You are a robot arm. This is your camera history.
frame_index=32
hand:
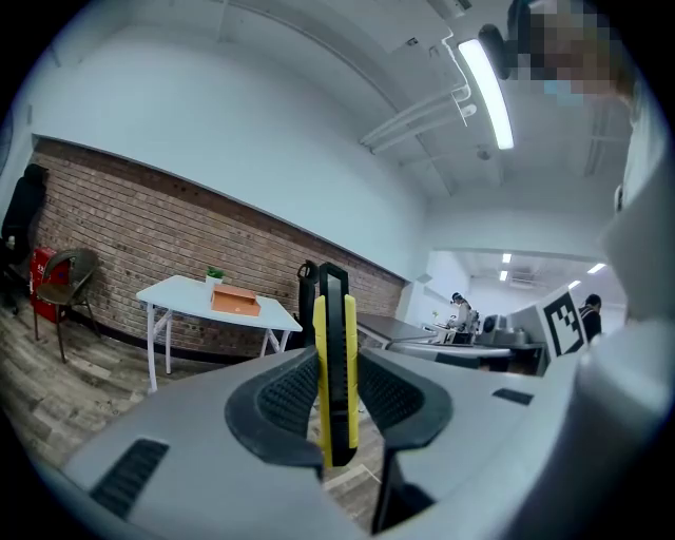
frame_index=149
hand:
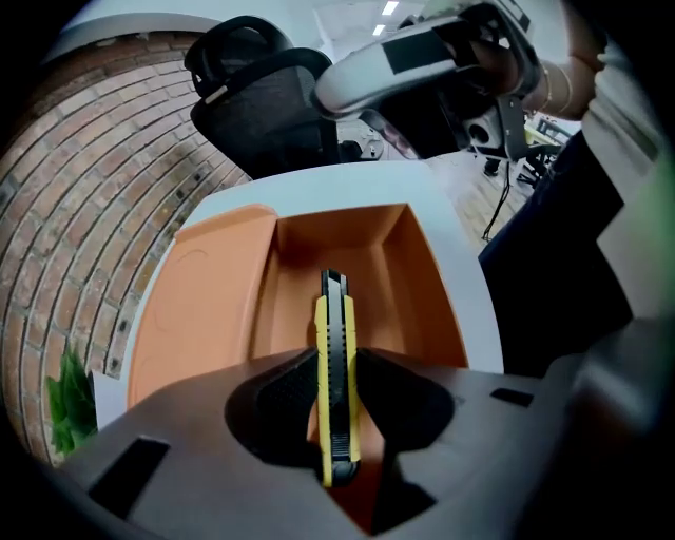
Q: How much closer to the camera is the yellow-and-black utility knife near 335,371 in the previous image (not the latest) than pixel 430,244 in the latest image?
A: 0.08 m
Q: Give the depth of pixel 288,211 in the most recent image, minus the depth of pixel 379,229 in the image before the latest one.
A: -1.82 m
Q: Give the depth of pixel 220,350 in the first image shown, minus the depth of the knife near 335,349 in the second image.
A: 1.12 m
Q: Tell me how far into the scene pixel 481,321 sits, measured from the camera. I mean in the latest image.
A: Around 0.13 m
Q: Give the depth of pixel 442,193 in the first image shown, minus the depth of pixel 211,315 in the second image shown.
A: 2.49 m
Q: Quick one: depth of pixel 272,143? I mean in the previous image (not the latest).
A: Around 1.17 m
